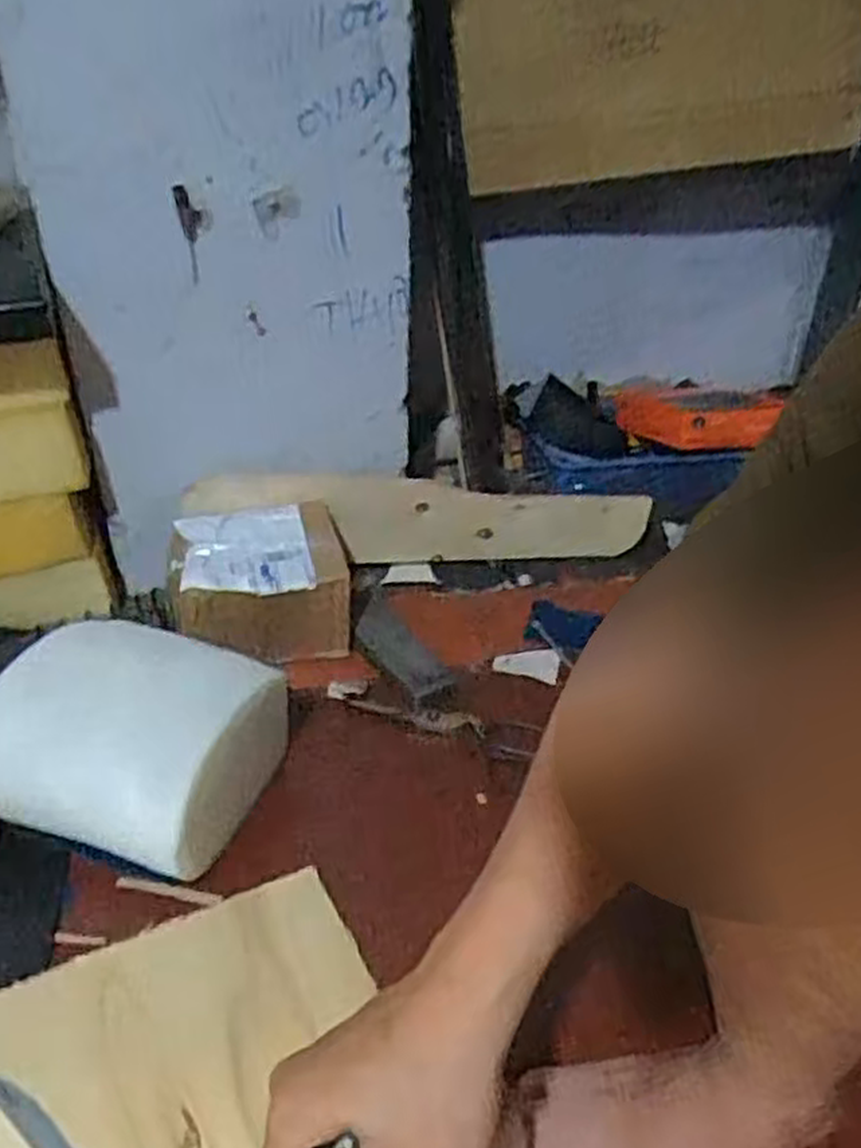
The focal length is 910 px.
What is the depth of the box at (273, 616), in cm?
91.6
